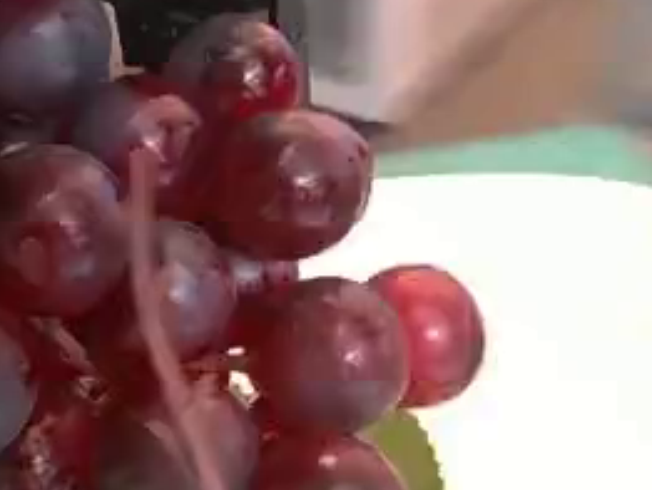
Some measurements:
[request] Depth to the surface at (464, 245), please. A rough figure will do. Answer in a sentence.
[reply] The camera is separated from the surface at (464, 245) by 327 mm.
[request] Estimate how far from the lens the surface at (588, 237) is. A rough figure will do. Answer in a sentence.
[reply] The surface at (588, 237) lies at roughly 325 mm from the camera.
[request] What's the depth of the surface at (503, 202) in this frame? A rough figure will do. Answer in a sentence.
[reply] Relative to the camera, the surface at (503, 202) sits at a depth of 329 mm.
[request] Estimate depth: the surface at (563, 471). A rough figure will do. Answer in a sentence.
[reply] The surface at (563, 471) lies at roughly 287 mm from the camera.
[request] Quick one: depth of the surface at (633, 180)? A rough figure will do. Answer in a sentence.
[reply] Seen from the camera, the surface at (633, 180) lies at a depth of 404 mm.
[request] Measure the surface at (563, 471) to the surface at (464, 245), straight line. A rough figure will do. Answer in a sentence.
[reply] Measured in 3D, the distance from the surface at (563, 471) to the surface at (464, 245) is 76 mm.
[request] Is distance camera to the surface at (633, 277) smaller than 400 mm? Write 1 for yes and 0 for no.
[reply] 1
